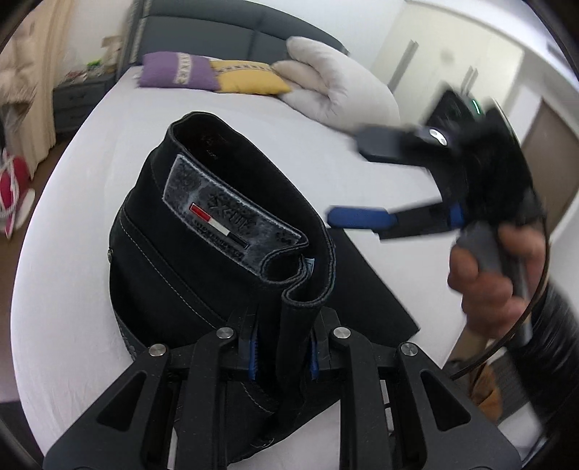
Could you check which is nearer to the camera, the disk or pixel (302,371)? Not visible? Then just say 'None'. None
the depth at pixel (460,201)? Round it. I'd estimate 12 cm.
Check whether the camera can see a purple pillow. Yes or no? yes
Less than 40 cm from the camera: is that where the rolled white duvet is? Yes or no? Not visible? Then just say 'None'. no
